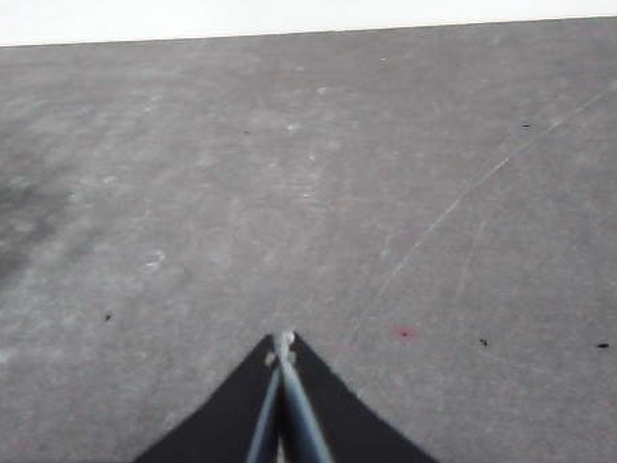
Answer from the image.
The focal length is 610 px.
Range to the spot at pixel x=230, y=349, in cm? 30.3
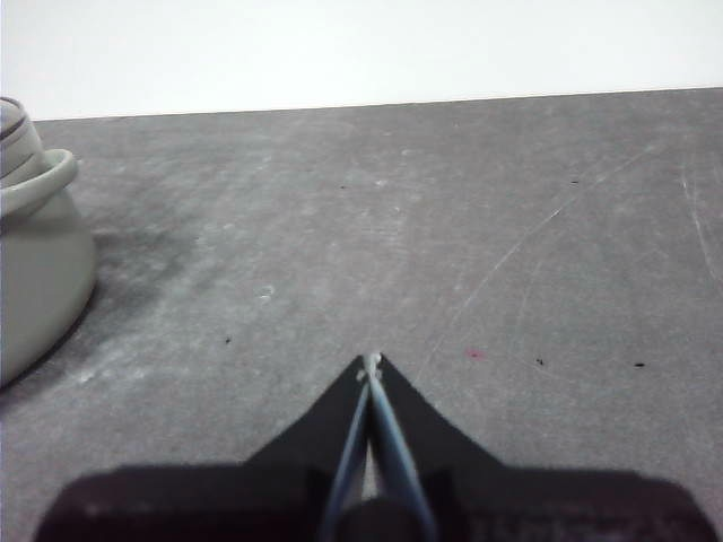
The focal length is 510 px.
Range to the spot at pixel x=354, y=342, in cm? 32.0
